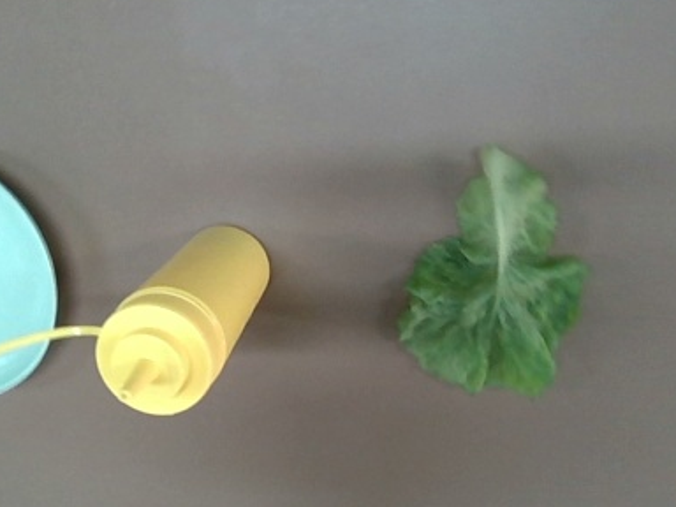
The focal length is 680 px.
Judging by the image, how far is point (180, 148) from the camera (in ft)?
1.539

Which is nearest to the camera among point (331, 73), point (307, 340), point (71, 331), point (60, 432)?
point (71, 331)

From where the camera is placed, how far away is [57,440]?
0.550m

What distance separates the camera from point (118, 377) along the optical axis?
1.067 feet

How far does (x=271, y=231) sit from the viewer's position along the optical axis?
1.574 ft

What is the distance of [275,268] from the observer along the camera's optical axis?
48.7 cm

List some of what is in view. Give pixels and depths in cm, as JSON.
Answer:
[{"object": "lettuce", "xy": [495, 286], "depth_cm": 45.3}]

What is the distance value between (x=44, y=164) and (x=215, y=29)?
0.161 metres

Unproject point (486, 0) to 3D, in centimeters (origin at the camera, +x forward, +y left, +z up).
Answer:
(42.5, -8.8, 15.1)

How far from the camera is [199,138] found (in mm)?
466

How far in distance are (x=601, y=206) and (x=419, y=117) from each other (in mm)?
129

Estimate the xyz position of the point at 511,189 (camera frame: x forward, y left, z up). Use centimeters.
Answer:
(42.7, -10.4, 3.9)

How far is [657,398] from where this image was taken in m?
0.485

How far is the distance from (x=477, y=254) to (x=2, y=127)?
0.347m

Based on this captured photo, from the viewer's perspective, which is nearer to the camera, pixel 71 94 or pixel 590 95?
pixel 590 95

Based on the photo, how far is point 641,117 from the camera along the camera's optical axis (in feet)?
1.428

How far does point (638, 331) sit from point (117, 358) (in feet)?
1.127

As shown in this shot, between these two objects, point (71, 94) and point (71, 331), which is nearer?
point (71, 331)
